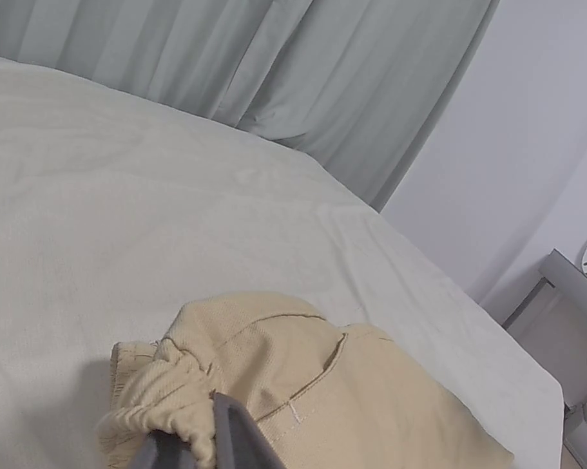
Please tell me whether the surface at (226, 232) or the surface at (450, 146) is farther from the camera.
surface at (450, 146)
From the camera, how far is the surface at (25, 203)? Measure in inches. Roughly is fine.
11
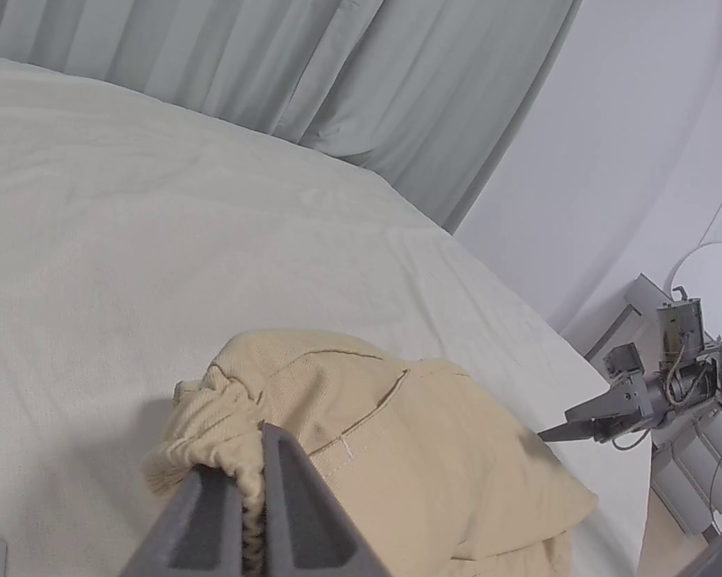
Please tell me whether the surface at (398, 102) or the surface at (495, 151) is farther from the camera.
surface at (495, 151)
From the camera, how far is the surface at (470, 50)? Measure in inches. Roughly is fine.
57
